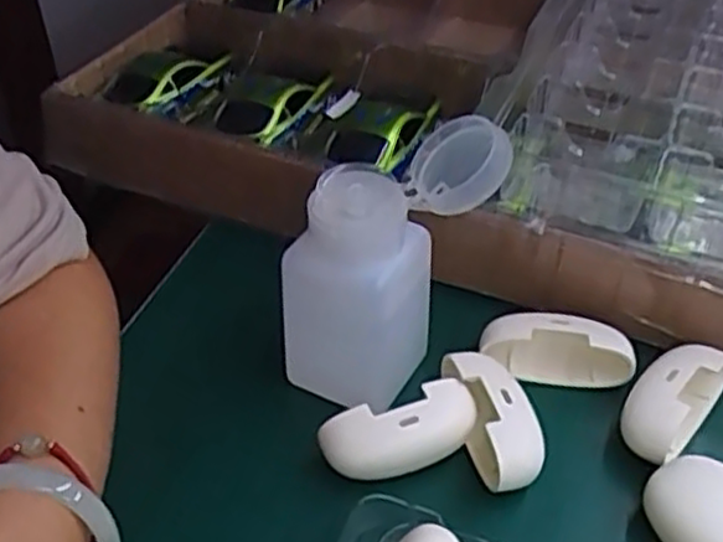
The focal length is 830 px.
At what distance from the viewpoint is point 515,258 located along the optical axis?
0.420 m

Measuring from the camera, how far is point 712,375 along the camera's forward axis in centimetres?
37.6

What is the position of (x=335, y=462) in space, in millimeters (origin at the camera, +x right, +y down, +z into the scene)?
(-11, 81, 352)

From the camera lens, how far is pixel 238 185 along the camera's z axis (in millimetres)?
470

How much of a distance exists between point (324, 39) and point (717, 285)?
0.313 meters

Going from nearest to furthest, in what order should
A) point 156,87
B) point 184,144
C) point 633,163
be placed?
point 633,163 → point 184,144 → point 156,87

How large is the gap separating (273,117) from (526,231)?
183mm

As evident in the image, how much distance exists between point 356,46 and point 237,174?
0.145 metres

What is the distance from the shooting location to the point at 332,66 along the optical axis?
56.8cm

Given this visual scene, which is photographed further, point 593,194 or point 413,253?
point 593,194

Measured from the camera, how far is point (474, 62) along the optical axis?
1.768 feet

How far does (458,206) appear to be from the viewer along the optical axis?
33.9 centimetres

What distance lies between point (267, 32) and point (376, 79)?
8.6 cm

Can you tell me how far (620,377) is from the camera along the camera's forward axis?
1.261 ft

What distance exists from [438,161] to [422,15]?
0.379 meters

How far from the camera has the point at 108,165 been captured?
0.508 metres

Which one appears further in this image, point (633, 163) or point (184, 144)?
point (184, 144)

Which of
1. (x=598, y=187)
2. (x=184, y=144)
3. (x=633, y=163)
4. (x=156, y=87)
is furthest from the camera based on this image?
(x=156, y=87)

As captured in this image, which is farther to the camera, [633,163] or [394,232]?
[633,163]

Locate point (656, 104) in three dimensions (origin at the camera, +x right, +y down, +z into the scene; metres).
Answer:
(0.162, -0.091, 0.461)

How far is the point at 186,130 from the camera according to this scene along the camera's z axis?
1.534 feet

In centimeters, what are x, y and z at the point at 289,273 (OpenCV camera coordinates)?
(-3.0, 0.1, 35.2)

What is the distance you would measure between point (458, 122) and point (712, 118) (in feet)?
0.637
